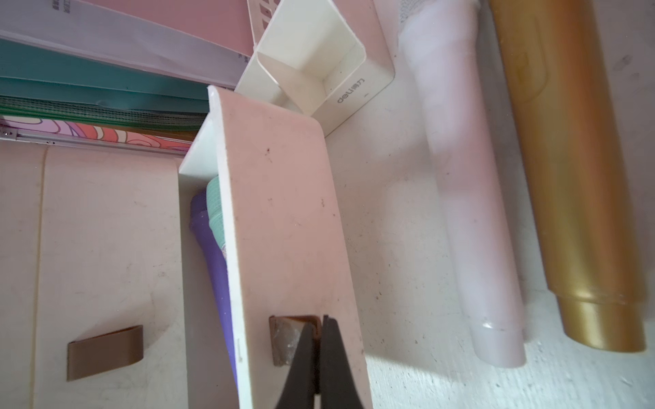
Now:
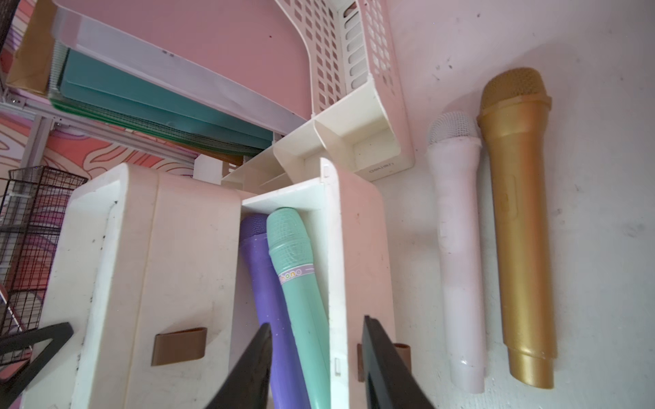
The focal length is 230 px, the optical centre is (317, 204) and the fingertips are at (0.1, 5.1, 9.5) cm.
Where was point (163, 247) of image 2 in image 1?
[65, 236]
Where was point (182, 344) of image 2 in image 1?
[107, 350]
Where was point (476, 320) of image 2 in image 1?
[501, 263]
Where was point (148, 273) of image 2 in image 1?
[47, 270]
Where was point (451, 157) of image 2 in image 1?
[429, 30]
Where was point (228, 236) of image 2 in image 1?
[163, 213]
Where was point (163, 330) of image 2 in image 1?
[79, 335]
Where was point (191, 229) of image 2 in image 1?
[105, 209]
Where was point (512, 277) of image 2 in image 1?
[549, 185]
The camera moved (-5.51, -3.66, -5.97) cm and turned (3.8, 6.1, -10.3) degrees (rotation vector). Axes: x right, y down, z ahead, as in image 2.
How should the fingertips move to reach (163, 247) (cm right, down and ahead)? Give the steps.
Match in image 1: (65, 236)
Lens distortion: small
Without the rotation = (65, 236) rotated by (-3.8, -6.1, 10.3) degrees = (-1, 202)
Disparity in x = -1 - 163 = -164 px
Pixels from centre = -1 - 317 = -318 px
Depth = (focal length * move right - pixels from centre * move ahead) / disparity = (230 * (-5.51) - (-318) * (-5.97)) / (-164) = (-1267.3 - 1898.46) / (-164) = -3165.76 / (-164) = 19.3 cm
Right of the camera: about -12.9 cm
Down from the camera: about 3.4 cm
Offset = (right, down, depth) - fingertips = (-12.9, 3.4, 19.3) - (0.1, 5.1, 9.5) = (-13.0, -1.7, 9.8) cm
Between the fingers? no
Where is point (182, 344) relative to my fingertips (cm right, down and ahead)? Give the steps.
Match in image 1: (107, 350)
Lens distortion: small
Without the rotation = (107, 350) rotated by (-3.8, -6.1, 10.3) degrees = (16, 342)
Disparity in x = 16 - 182 = -166 px
Pixels from centre = 16 - 317 = -301 px
Depth = (focal length * move right - pixels from centre * move ahead) / disparity = (230 * (-5.51) - (-301) * (-5.97)) / (-166) = (-1267.3 - 1796.97) / (-166) = -3064.27 / (-166) = 18.5 cm
Right of the camera: about -10.9 cm
Down from the camera: about 10.6 cm
Offset = (right, down, depth) - fingertips = (-10.9, 10.6, 18.5) - (0.1, 5.1, 9.5) = (-11.0, 5.5, 9.0) cm
Between the fingers? no
